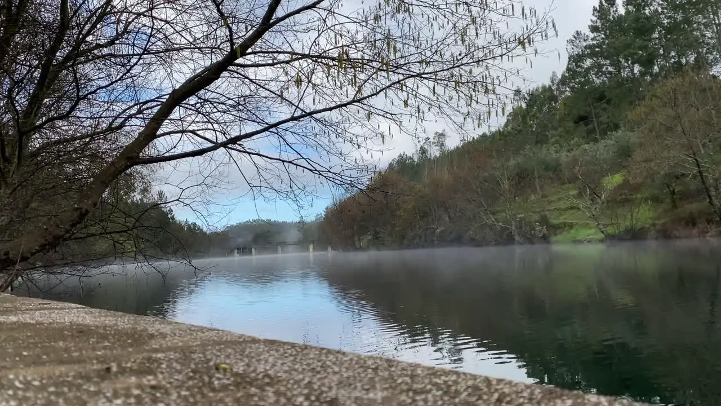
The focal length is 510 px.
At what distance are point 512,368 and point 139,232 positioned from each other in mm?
6405

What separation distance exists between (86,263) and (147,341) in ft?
15.9

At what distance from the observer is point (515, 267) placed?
88.5 feet

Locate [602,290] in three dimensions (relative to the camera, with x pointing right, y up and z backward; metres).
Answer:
(7.48, -2.69, -15.73)

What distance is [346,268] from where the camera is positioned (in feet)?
128

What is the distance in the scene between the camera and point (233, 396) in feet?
10.6

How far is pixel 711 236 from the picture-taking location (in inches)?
1298

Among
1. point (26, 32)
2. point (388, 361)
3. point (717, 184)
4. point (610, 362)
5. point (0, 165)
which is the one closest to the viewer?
point (388, 361)

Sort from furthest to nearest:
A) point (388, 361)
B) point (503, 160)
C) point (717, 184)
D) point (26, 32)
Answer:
point (503, 160) > point (717, 184) > point (26, 32) > point (388, 361)

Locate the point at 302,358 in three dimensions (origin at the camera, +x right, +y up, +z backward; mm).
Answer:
(-522, -1408, -4609)

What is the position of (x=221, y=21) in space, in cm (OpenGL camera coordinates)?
(-144, 188, -527)

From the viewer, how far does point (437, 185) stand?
60812mm

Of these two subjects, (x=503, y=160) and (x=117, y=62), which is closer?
(x=117, y=62)

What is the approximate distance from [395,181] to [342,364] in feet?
8.63

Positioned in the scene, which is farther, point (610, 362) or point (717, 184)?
point (717, 184)

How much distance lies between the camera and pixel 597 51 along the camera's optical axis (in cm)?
6069

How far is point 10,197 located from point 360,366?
5418 millimetres

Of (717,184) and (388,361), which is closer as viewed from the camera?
(388,361)

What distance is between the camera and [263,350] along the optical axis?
5.05 m

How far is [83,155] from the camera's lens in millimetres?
7211

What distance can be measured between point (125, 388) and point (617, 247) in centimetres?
3687

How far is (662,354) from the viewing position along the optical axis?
8414 mm

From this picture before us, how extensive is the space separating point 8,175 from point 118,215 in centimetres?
157
